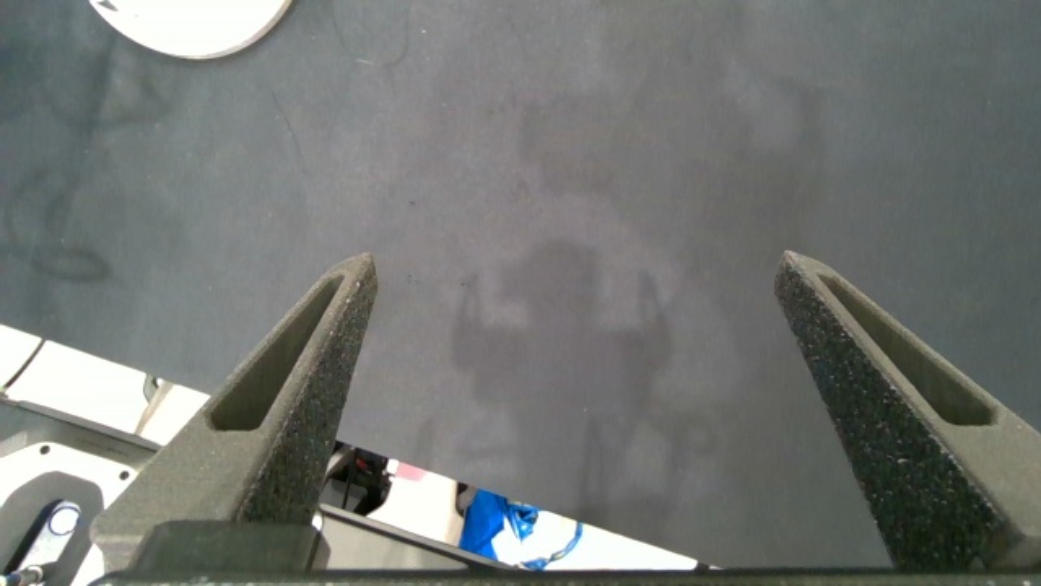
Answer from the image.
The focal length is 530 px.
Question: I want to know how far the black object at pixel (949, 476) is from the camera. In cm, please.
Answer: 7.3 centimetres

